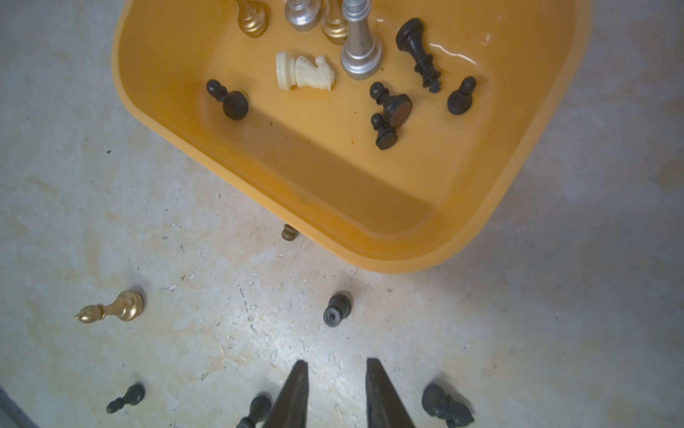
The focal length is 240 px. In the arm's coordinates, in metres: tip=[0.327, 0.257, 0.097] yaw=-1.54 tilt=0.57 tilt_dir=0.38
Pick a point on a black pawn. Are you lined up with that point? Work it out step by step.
Black pawn: at (236, 106)
Going straight down, the gripper lands at: (363, 306)
Offset right in the image ≈ -0.101 m
Offset up in the image ≈ 0.145 m
Image right, in the arm's axes = (cos(yaw), sin(yaw)) = (cos(-1.54), sin(-1.54)) = (0.031, -1.000)
Image up, in the arm's axes = (-sin(yaw), cos(yaw)) = (1.000, 0.031)
Move = offset right × image right + offset up × image up = -0.101 × (0.031, -1.000) + 0.145 × (1.000, 0.031) = (0.142, 0.105) m
Goal = tip + move = (0.327, 0.257) + (0.142, 0.105) = (0.469, 0.362) m
Distance to move = √(0.142² + 0.105²) = 0.177 m
Lined up (within 0.02 m)? 0.177 ≥ 0.02, so no
